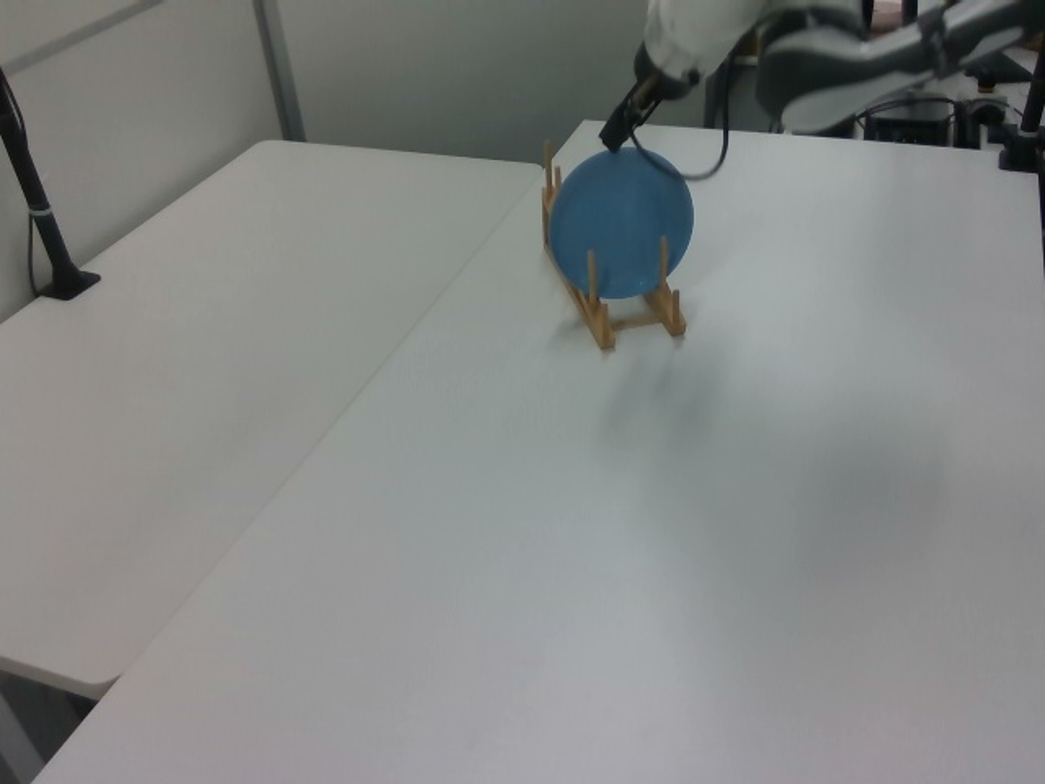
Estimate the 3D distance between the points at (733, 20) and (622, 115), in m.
0.189
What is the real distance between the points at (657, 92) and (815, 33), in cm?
20.7
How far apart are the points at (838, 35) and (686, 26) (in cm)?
14.2
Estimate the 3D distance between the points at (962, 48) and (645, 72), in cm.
31.9
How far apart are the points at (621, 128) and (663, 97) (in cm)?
5.7
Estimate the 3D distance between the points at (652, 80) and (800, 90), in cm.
20.0
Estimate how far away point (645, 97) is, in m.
1.079
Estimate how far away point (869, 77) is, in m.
0.882
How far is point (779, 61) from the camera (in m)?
0.905
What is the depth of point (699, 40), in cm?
95.6
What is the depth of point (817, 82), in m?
0.889
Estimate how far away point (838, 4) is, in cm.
89.9
